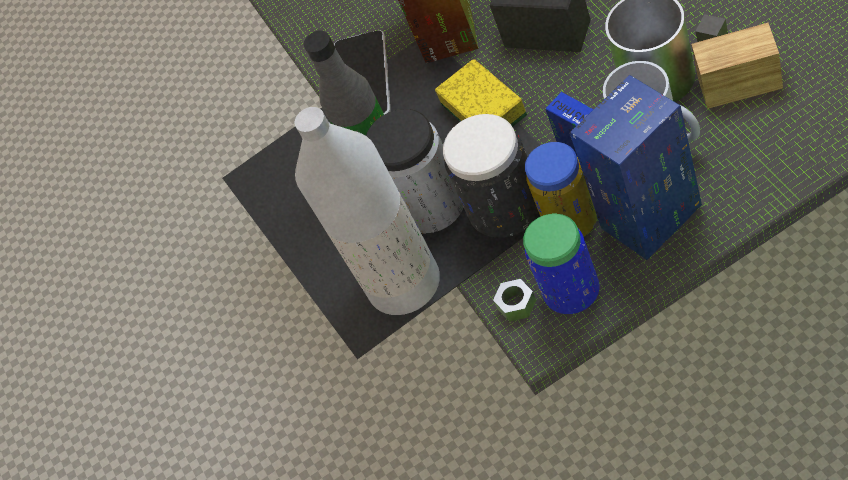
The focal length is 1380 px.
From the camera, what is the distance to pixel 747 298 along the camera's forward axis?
2.247 meters

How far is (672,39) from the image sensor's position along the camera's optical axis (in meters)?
1.534

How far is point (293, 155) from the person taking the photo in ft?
5.698

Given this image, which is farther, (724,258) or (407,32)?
(407,32)

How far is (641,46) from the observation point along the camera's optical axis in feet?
5.428

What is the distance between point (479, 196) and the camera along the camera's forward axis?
4.945ft

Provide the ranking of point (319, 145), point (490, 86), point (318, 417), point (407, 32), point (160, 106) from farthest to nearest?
point (160, 106) > point (318, 417) > point (407, 32) > point (490, 86) > point (319, 145)

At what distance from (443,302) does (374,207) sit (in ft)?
3.333

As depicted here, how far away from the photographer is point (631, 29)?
1625 millimetres

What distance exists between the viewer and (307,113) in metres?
1.342

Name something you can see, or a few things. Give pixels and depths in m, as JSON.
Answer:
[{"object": "bottle", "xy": [364, 214], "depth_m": 1.404}, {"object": "box", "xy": [638, 166], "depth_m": 1.392}]

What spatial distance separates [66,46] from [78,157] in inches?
12.98

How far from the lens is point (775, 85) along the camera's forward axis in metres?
1.578

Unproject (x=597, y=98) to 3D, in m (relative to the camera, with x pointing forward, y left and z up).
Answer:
(1.651, -0.207, 0.169)

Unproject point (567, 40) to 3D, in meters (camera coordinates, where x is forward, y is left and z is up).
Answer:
(1.682, -0.174, 0.242)

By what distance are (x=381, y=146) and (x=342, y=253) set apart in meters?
0.130

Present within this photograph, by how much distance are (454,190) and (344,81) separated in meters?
0.176

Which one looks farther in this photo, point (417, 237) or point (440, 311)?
point (440, 311)
